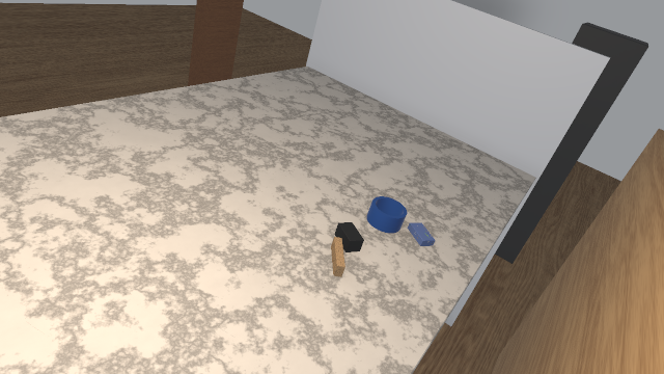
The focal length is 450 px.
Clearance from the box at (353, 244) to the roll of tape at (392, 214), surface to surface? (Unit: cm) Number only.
8.5
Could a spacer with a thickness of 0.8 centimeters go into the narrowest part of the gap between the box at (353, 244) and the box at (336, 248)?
Yep
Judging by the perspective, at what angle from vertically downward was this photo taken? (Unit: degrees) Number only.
60
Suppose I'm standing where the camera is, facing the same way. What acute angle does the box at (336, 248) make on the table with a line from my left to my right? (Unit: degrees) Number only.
87
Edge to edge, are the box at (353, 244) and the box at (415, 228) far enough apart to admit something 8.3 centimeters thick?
Yep
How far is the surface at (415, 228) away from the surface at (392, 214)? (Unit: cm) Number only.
7.6
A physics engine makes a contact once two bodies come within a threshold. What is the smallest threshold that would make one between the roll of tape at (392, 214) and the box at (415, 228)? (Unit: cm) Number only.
1.8
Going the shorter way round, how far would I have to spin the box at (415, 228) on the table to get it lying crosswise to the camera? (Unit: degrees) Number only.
70
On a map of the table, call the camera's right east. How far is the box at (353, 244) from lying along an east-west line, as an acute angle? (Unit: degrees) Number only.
66
